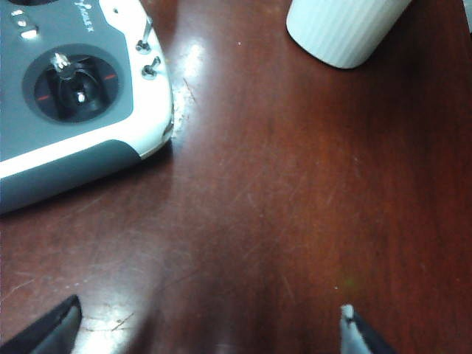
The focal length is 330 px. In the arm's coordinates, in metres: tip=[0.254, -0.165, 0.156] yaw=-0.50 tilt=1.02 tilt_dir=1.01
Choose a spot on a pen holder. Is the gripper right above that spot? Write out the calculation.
Pen holder: pixel (343, 30)
Where the gripper would land: (204, 340)
Gap right in the image ≈ 0.093 m
Gap up in the image ≈ 0.224 m
Image right, in the arm's axes = (cos(yaw), sin(yaw)) = (cos(-0.50), sin(-0.50)) = (0.878, -0.479)
Image up, in the arm's axes = (-sin(yaw), cos(yaw)) = (0.479, 0.878)
Move = gap right * image right + gap up * image up = 0.093 * (0.878, -0.479) + 0.224 * (0.479, 0.878) = (0.189, 0.152) m
Target = tip + move = (0.254, -0.165) + (0.189, 0.152) = (0.443, -0.013) m
Length of the move = sqrt(0.189^2 + 0.152^2) = 0.243 m
Lined up (within 0.02 m)? 0.243 >= 0.02, so no
